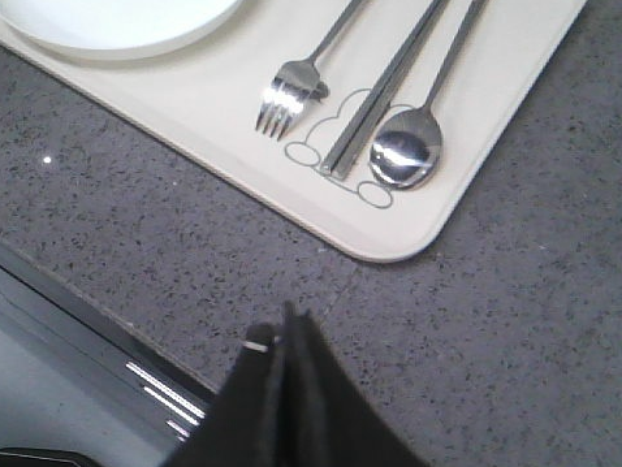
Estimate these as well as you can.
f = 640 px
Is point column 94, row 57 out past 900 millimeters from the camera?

no

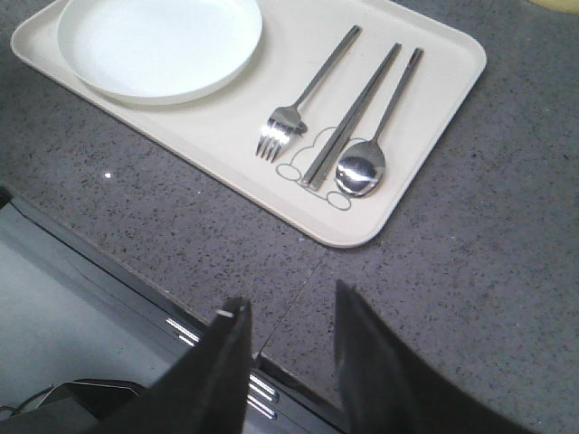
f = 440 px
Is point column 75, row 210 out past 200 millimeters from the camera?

yes

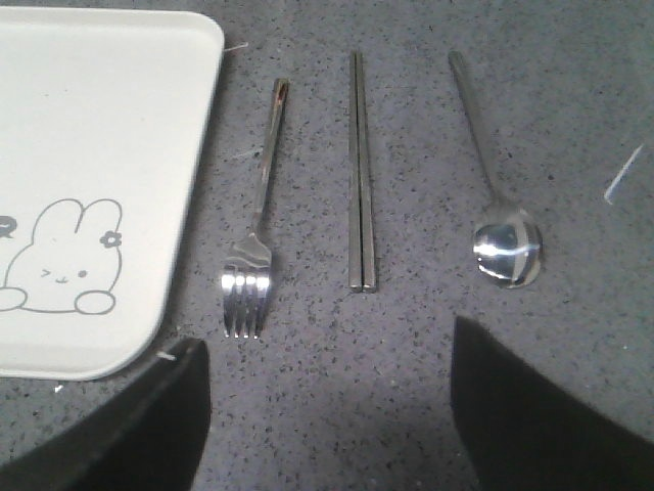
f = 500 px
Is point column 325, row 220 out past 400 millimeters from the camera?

no

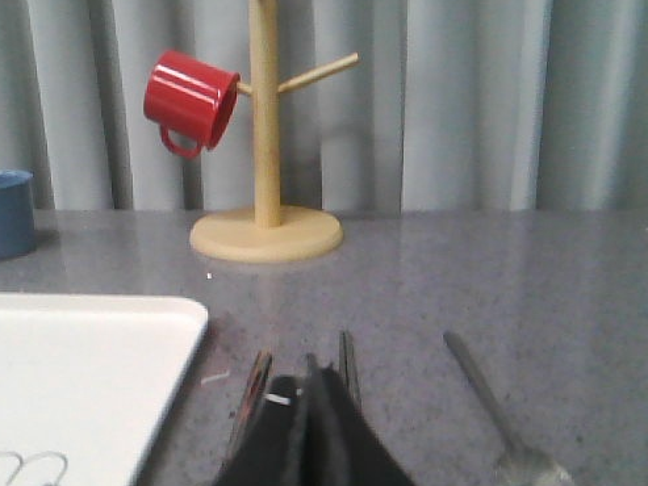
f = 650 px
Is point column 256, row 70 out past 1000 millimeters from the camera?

no

